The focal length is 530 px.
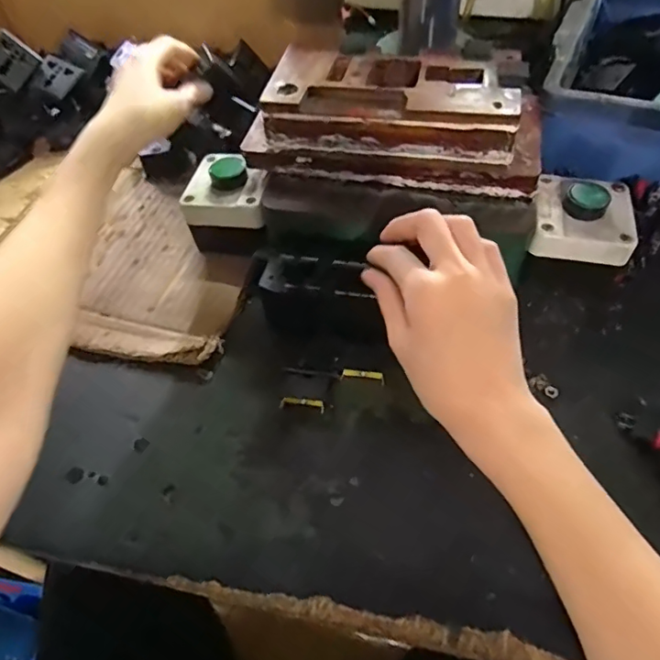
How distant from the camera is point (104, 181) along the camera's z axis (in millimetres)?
383

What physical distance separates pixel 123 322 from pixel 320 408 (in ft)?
0.562

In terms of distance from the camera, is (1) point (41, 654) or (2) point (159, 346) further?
(1) point (41, 654)

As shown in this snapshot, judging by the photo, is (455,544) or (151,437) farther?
(151,437)

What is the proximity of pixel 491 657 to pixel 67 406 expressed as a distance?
302 mm

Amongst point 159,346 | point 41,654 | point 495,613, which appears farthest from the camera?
point 41,654

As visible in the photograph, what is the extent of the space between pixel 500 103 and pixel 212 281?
24.7 centimetres

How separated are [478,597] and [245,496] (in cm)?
14.5

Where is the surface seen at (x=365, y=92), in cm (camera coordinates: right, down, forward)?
(2.5, -17.0, 37.8)

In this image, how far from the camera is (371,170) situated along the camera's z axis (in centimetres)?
38.7

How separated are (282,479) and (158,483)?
0.259ft

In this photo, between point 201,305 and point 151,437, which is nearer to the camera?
point 151,437

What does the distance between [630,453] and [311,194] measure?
275 mm

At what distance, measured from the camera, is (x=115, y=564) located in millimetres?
306

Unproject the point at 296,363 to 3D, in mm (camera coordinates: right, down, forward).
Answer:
(-23, 23, 365)

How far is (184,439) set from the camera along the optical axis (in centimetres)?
35.0

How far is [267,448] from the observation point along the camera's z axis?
1.123 feet

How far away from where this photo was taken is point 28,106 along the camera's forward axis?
1.687 ft

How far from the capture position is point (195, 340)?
390mm

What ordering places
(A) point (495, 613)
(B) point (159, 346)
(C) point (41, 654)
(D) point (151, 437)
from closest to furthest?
(A) point (495, 613), (D) point (151, 437), (B) point (159, 346), (C) point (41, 654)

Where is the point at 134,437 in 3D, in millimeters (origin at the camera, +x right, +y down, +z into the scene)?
(-131, 72, 353)

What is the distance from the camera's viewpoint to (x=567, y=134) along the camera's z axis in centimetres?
40.4

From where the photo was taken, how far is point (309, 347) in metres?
0.366
